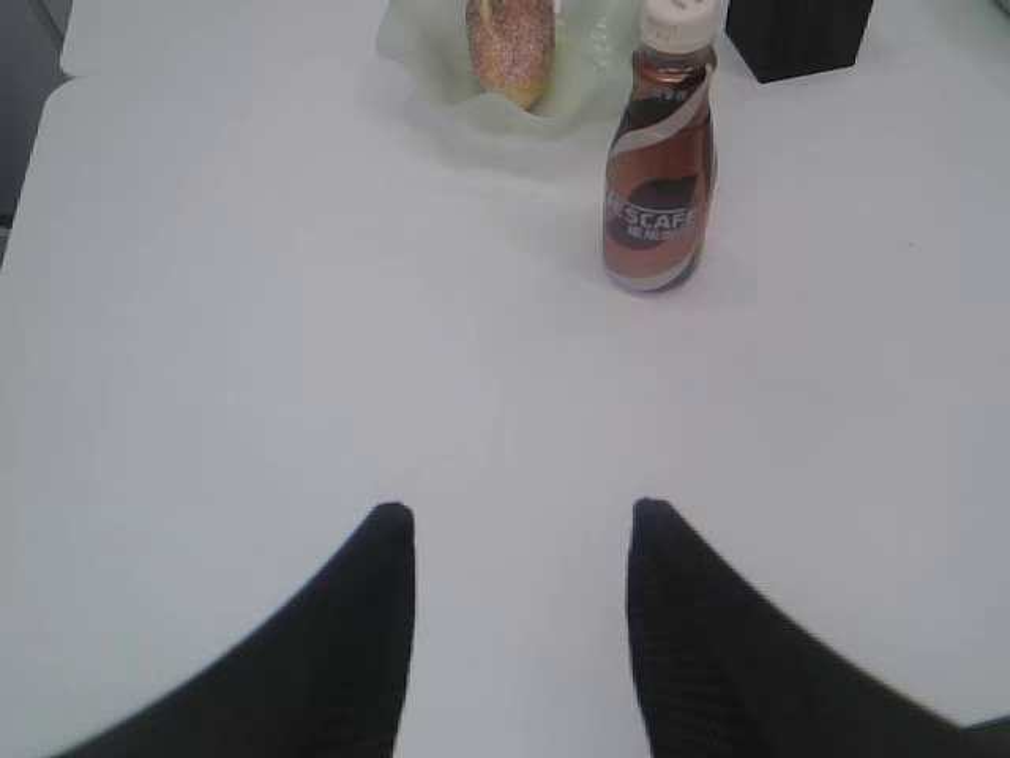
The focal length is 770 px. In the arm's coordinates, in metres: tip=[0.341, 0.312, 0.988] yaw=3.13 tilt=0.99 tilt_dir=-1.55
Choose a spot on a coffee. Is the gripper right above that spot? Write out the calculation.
Coffee: at (662, 174)
Going straight down, the gripper lands: below the image
Offset right in the image ~ 0.065 m
Offset up in the image ~ 0.249 m
Image right, in the arm's axes = (cos(yaw), sin(yaw)) = (cos(3.13), sin(3.13)) = (-1.000, 0.012)
Image up, in the arm's axes = (-sin(yaw), cos(yaw)) = (-0.012, -1.000)
Move = offset right * image right + offset up * image up = 0.065 * (-1.000, 0.012) + 0.249 * (-0.012, -1.000) = (-0.068, -0.248) m
Target = tip + move = (0.341, 0.312) + (-0.068, -0.248) = (0.273, 0.064) m
Distance to move = sqrt((-0.068)**2 + (-0.248)**2) = 0.257 m
Lined up (within 0.02 m)? 0.257 >= 0.02, so no
